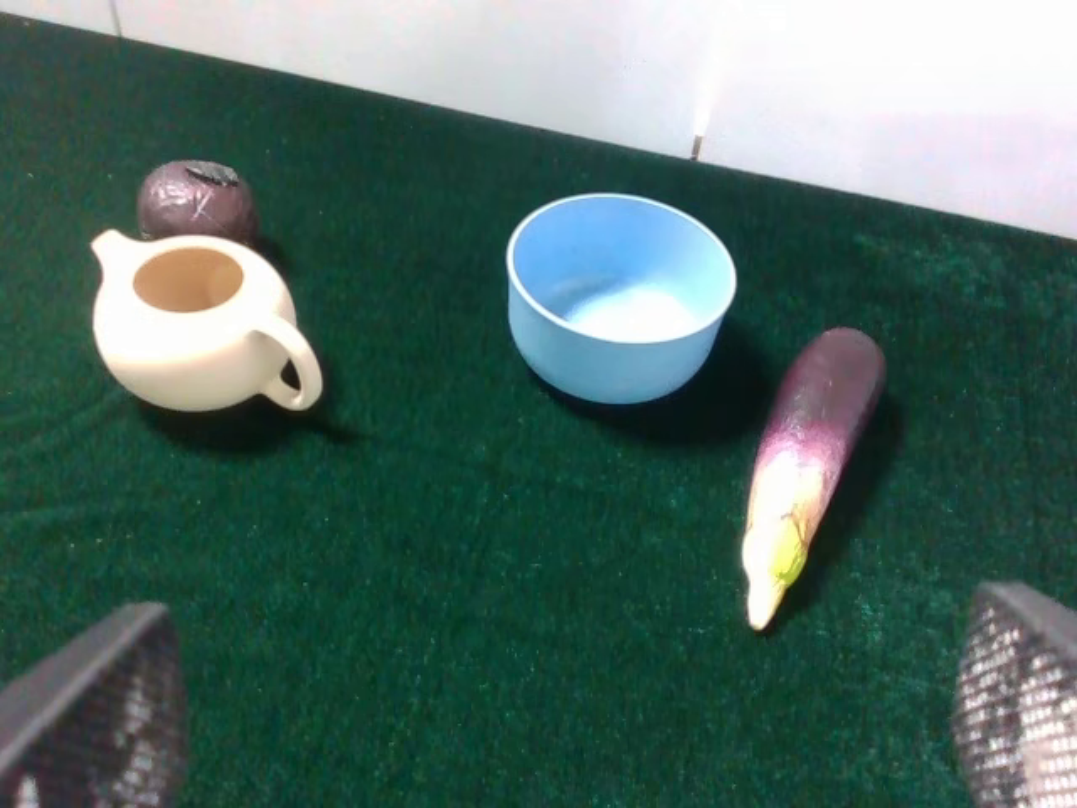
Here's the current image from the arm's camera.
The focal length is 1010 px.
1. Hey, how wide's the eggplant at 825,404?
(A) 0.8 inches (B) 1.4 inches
(B) 1.4 inches
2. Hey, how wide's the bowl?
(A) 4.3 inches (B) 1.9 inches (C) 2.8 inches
(A) 4.3 inches
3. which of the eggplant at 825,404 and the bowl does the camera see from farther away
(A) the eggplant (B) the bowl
(B) the bowl
